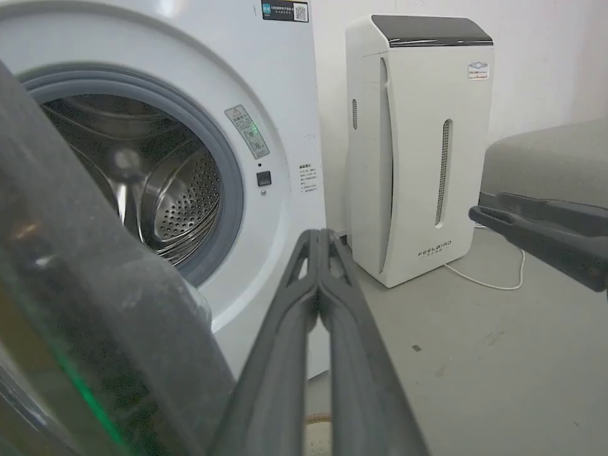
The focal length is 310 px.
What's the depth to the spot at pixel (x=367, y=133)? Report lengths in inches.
Approx. 32.3 in.
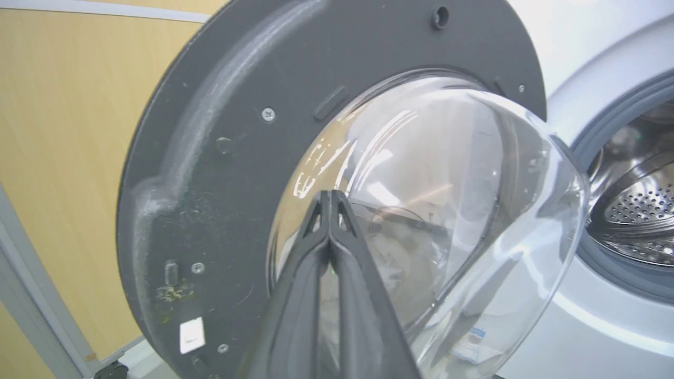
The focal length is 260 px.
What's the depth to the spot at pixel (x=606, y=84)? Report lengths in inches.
Approx. 12.1 in.
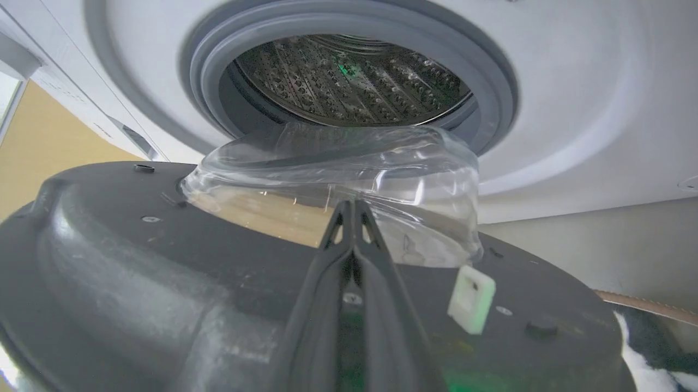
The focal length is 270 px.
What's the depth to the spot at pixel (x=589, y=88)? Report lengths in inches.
Approx. 7.8 in.
